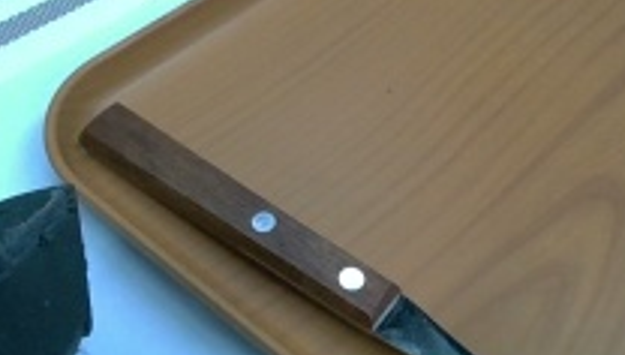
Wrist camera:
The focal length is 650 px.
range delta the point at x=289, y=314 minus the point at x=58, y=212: 0.08 m
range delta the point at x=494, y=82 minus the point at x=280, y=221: 0.05 m
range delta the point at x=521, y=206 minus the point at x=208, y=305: 0.04 m
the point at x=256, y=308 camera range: 0.16 m
